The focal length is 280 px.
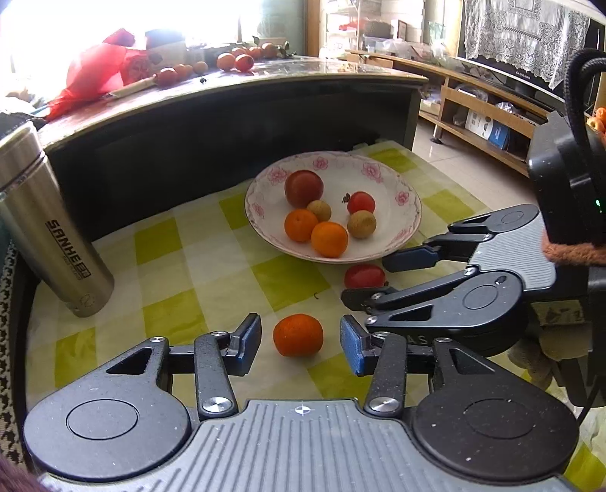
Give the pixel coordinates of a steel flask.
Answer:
(46, 231)

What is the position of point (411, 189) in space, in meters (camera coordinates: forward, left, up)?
(0.291, -0.121, 0.073)

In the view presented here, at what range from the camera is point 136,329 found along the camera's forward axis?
0.216 metres

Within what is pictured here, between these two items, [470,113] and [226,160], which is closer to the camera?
[226,160]

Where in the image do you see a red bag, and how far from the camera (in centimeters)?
(99, 72), 34.6 centimeters

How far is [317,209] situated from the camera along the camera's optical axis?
27.6 centimetres

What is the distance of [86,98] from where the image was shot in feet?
1.236

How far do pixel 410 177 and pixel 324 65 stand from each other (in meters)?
0.240

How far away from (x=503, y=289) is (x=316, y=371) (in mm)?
142

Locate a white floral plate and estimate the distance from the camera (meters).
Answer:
[411,216], 0.272 meters

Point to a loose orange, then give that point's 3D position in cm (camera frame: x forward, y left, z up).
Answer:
(298, 335), at (18.8, 0.3, -5.4)

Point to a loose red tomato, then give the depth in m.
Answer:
(364,275), 0.229 m

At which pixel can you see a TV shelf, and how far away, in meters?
(489, 114), 0.891 meters

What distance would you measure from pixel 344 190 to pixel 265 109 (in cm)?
13.7

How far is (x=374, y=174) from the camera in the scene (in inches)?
12.94

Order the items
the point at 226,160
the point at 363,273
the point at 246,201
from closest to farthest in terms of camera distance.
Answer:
the point at 363,273
the point at 246,201
the point at 226,160

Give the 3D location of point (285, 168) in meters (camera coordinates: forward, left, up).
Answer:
(0.331, 0.020, 0.105)

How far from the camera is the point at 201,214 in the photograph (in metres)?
0.319

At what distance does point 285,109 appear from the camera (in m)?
0.315

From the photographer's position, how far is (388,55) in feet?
4.201

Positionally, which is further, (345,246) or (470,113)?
(470,113)

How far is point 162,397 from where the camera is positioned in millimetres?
60

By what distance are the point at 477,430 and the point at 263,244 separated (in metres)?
0.260
